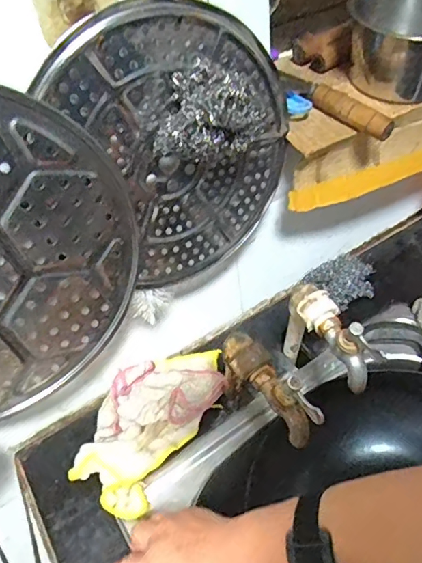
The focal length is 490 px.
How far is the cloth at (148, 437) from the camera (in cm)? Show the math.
Edge pixels: (216, 349), (112, 515)
Real size across the line of sight ≈ 24.1 cm
Size in the image = sqrt((216 - 112)^2 + (515 - 349)^2) = 196 px
Depth = focal length * real size / size in the image = 490 * 24.1 / 196 = 60.2 cm
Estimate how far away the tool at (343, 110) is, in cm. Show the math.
Edge pixels: (279, 77), (391, 132)
Real size across the line of sight ≈ 13.0 cm
Size in the image = sqrt((391 - 279)^2 + (132 - 77)^2) = 125 px
Depth = focal length * real size / size in the image = 490 * 13.0 / 125 = 51.0 cm
